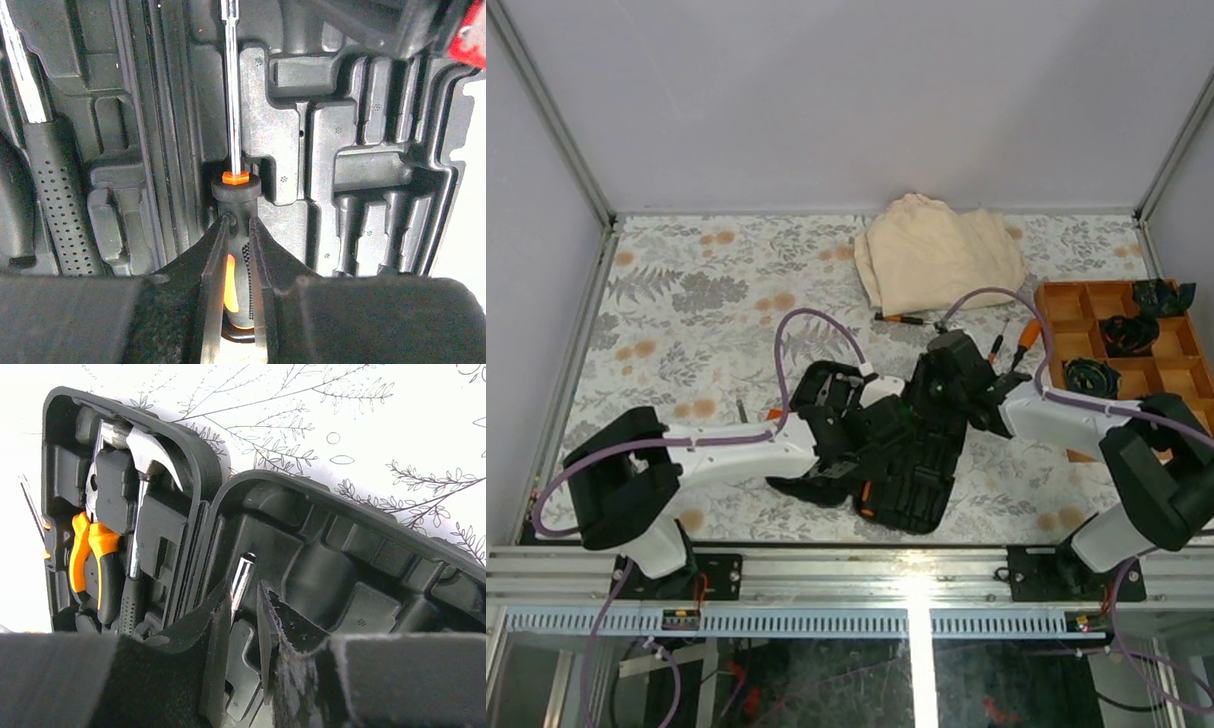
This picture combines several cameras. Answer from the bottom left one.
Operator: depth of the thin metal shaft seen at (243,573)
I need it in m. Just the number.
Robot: 0.159
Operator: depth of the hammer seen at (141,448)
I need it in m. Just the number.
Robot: 0.167
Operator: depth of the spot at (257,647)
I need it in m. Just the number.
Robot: 0.171
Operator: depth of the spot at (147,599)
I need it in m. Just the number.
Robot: 0.225
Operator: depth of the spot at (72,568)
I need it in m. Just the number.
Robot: 0.240
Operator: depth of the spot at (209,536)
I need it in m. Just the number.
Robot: 0.154
